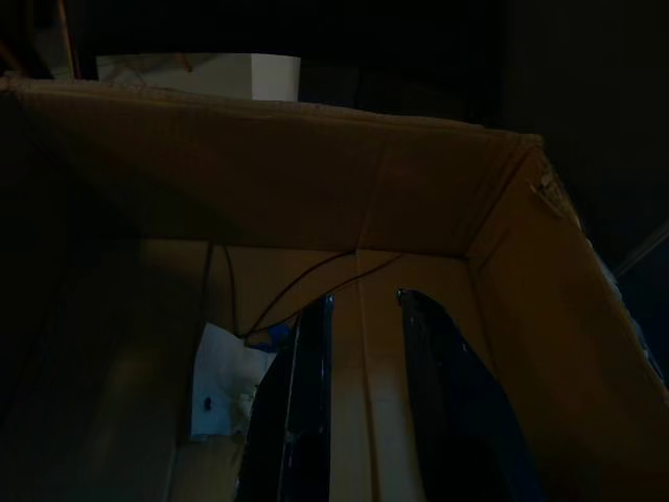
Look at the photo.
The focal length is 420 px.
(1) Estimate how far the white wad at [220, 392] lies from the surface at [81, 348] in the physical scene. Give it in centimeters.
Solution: Close to 13.3 centimeters.
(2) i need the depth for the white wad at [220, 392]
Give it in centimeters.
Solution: I'd say 35.6 centimeters.
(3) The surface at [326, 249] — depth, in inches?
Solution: The camera is 18.8 inches from the surface at [326, 249].
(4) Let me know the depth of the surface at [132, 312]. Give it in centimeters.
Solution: I'd estimate 40.2 centimeters.
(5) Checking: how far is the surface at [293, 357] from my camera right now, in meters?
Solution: The depth is 0.080 meters.
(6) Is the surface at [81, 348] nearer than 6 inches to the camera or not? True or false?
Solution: False.
